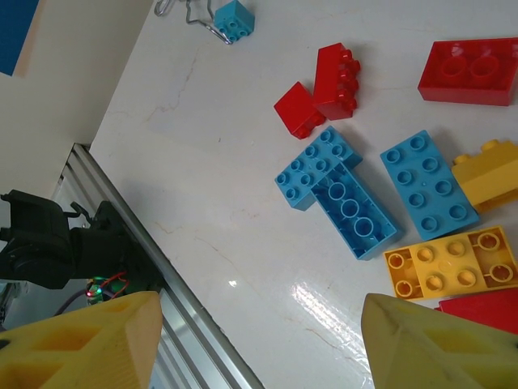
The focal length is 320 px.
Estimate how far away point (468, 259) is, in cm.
17.0
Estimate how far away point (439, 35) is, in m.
0.222
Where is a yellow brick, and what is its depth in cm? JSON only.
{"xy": [470, 262], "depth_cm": 16.9}
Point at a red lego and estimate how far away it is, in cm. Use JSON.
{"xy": [470, 72], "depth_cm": 18.7}
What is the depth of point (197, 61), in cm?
40.8
